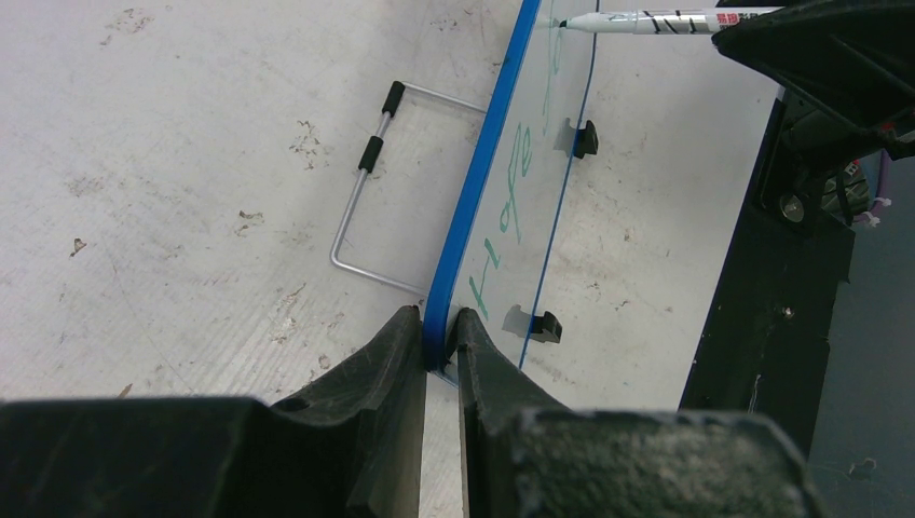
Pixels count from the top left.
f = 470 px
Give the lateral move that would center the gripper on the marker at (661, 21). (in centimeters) Right 9.4 centimeters
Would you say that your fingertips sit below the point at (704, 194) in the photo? Yes
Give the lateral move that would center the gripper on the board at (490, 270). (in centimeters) Right 1.7 centimeters
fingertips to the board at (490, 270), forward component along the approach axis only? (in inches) 0.8 inches
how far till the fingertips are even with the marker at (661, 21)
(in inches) 5.1 inches
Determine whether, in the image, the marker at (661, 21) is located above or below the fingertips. Above
